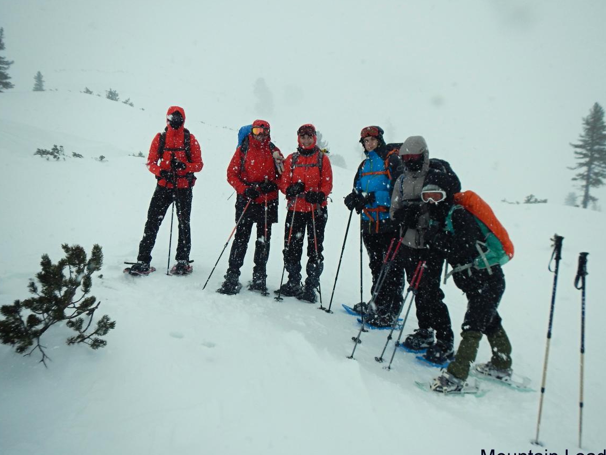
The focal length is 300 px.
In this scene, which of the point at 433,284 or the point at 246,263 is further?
the point at 246,263

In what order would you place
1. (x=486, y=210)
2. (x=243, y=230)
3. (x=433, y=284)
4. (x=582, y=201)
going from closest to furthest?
(x=486, y=210) → (x=433, y=284) → (x=243, y=230) → (x=582, y=201)

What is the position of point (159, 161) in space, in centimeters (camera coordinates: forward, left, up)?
(592, 280, 128)

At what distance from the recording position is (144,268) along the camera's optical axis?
5248mm

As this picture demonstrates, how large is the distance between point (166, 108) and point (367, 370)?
5582 centimetres

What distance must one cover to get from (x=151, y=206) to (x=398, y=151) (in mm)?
4382

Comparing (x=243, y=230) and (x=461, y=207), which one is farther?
(x=243, y=230)

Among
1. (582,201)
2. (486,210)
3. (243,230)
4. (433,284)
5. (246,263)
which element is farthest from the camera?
(582,201)

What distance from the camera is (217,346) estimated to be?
3.23 metres

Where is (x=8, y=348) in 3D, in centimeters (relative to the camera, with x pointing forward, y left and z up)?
(253, 244, -100)

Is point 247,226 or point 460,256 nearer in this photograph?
point 460,256

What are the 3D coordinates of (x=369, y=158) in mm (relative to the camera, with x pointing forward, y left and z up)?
(5105, -1126, 1174)

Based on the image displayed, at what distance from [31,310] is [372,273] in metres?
4.45

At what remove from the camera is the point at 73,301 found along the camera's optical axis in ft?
9.89

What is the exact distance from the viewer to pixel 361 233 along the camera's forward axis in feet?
17.2

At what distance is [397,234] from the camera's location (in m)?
4.83

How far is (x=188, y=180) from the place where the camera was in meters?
5.62

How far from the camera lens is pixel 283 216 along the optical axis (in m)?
11.7

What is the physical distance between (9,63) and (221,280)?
44360mm

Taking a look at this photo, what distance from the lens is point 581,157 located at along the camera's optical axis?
93.4 feet

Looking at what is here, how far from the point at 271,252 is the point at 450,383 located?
19.5 feet

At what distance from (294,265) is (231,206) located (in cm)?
725

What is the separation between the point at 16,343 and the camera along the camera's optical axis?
2436mm
